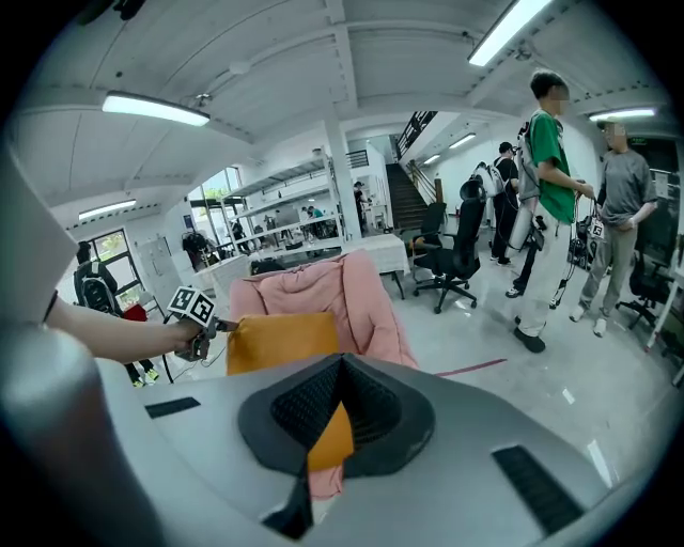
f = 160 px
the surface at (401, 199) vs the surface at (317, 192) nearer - the surface at (317, 192)
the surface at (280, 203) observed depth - 2.3 meters
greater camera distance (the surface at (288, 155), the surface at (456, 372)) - the surface at (288, 155)
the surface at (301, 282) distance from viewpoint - 0.6 meters
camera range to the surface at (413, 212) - 4.7 meters
